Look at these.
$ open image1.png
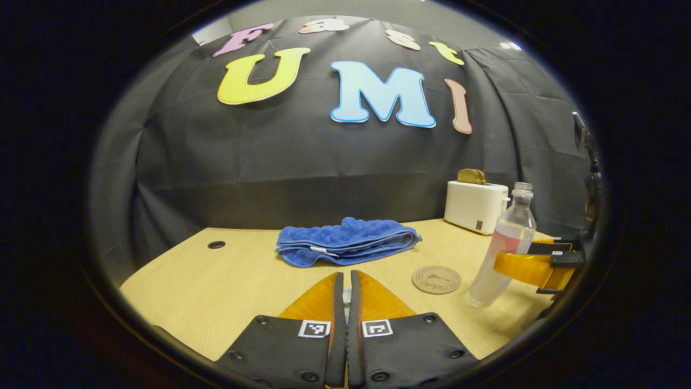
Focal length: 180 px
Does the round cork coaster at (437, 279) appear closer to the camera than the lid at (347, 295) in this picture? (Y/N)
N
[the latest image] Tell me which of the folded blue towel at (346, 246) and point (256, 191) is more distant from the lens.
point (256, 191)
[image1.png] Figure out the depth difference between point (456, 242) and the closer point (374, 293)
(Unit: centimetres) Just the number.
29.5
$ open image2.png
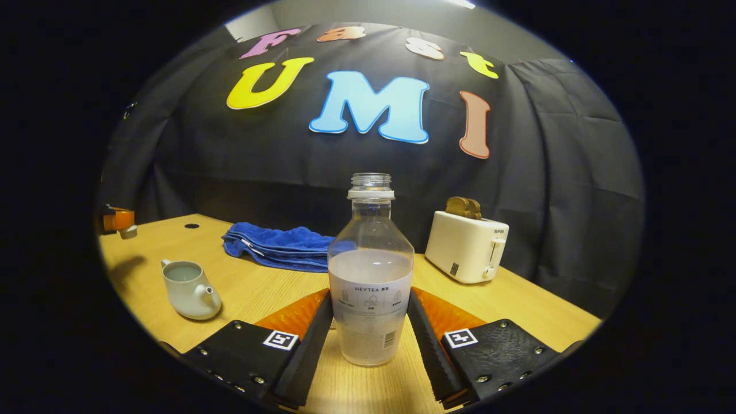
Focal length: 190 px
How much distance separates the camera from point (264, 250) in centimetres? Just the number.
30.6
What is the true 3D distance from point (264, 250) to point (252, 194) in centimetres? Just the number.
26.1
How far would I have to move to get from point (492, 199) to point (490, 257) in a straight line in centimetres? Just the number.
31.4
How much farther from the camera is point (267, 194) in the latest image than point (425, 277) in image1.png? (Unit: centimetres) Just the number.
20.6
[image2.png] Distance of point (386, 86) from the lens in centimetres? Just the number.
45.4
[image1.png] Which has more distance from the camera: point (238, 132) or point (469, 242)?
point (238, 132)
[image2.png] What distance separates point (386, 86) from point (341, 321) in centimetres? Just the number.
64.5
